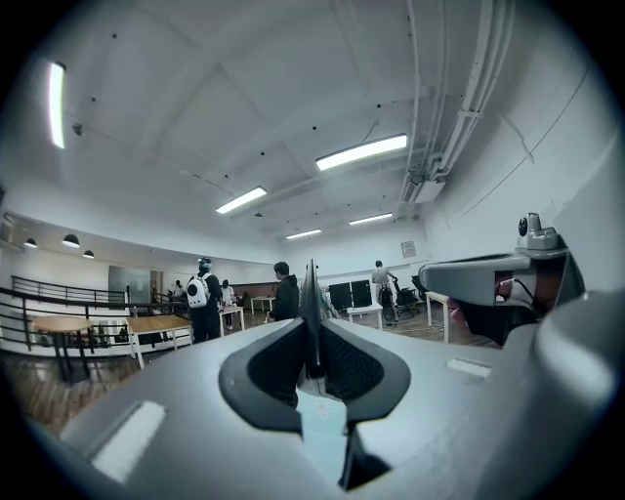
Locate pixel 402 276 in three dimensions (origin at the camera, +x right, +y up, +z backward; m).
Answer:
(3.128, -1.018, -4.482)

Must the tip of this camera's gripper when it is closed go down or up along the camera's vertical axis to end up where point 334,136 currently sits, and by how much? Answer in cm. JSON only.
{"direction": "up", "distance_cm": 191.5}

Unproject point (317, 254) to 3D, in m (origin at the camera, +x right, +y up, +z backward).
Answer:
(0.272, -0.285, -5.633)

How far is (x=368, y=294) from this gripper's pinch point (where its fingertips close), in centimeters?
268.4

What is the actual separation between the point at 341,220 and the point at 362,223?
2.675ft

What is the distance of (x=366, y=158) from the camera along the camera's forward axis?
2.409 m

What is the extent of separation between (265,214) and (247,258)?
1558 millimetres

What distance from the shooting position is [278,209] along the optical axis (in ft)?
13.665

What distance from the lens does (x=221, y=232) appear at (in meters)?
3.795

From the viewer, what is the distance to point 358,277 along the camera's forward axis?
16.310 feet

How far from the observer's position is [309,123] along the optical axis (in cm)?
186.3

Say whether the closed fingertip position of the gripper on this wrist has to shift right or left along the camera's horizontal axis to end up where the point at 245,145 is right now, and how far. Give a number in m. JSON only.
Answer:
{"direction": "left", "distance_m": 1.122}

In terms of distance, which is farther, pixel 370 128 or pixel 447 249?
pixel 447 249

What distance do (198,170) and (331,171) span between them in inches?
107.64

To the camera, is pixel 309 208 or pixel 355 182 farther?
pixel 309 208

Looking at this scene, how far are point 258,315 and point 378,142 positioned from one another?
6.460 metres

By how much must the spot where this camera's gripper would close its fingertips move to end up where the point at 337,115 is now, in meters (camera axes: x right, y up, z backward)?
(0.388, 2.012, -1.635)

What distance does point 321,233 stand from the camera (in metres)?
5.676

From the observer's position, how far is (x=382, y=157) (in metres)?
2.352

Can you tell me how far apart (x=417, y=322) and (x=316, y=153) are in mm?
4239

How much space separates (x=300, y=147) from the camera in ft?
7.574

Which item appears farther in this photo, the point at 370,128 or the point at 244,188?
the point at 244,188

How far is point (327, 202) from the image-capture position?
3986 millimetres

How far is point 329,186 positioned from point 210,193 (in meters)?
2.844

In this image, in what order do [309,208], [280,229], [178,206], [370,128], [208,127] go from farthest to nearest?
1. [280,229]
2. [309,208]
3. [178,206]
4. [370,128]
5. [208,127]

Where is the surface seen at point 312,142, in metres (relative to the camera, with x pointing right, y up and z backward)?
(0.021, 1.798, -2.208)

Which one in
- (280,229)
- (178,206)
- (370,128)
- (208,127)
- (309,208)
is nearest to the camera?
(208,127)
